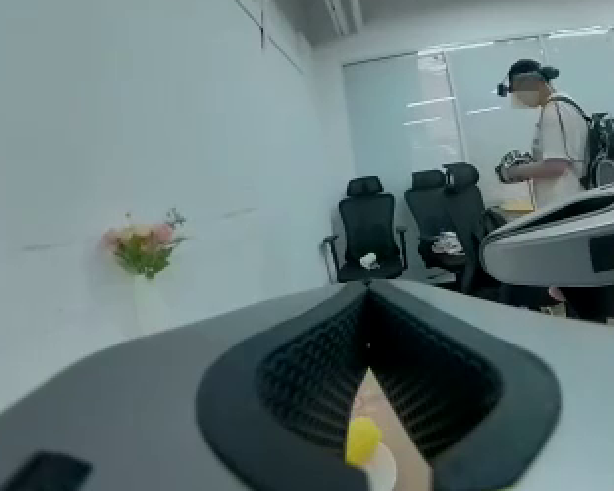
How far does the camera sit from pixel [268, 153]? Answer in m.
I'd estimate 1.56 m.
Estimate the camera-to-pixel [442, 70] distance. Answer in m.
I'd say 2.25 m.
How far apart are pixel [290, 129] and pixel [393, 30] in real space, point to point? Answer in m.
Around 1.62 m, point to point.
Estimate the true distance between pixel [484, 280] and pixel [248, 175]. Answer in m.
Looks like 1.32 m.
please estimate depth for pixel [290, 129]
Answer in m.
I'd say 1.87 m.
